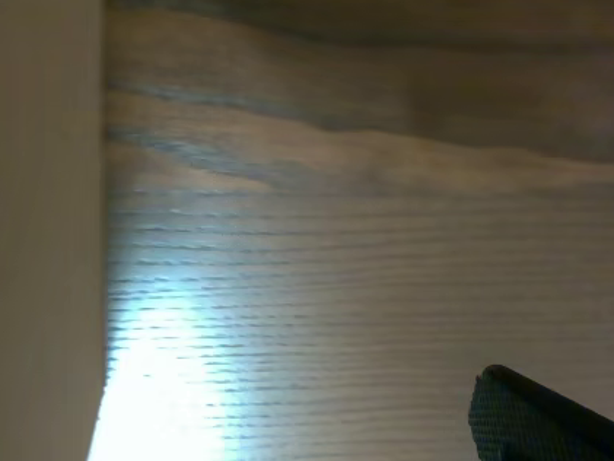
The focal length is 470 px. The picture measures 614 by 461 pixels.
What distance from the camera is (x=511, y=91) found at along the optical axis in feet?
0.539

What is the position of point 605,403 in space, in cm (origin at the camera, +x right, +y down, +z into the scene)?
(12.6, 7.4, 21.9)

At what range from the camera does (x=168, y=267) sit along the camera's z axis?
0.503 ft

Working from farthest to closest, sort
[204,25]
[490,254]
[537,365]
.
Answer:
[537,365]
[490,254]
[204,25]

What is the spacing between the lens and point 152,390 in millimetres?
166

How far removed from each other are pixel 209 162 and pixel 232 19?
0.042m

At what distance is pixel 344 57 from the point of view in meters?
0.147

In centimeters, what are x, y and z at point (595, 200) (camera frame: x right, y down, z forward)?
(10.3, -1.1, 18.6)

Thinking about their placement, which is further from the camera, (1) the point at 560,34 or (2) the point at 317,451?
(2) the point at 317,451

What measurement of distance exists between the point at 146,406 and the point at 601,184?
0.183 metres

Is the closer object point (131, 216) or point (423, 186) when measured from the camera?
point (131, 216)

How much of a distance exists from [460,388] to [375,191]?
0.092 m

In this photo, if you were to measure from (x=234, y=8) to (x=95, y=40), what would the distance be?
0.133ft

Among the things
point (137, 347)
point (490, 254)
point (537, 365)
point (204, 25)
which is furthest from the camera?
point (537, 365)

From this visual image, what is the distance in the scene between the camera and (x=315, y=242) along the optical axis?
0.537 ft

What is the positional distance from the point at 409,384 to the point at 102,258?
0.126m

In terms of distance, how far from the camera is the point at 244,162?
0.489 feet

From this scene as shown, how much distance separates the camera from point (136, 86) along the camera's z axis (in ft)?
0.440

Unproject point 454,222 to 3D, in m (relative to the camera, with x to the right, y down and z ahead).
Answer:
(0.051, -0.003, 0.174)

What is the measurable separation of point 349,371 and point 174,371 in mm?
66

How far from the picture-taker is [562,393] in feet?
0.695

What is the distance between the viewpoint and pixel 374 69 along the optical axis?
0.151 meters

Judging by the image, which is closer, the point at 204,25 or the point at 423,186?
the point at 204,25
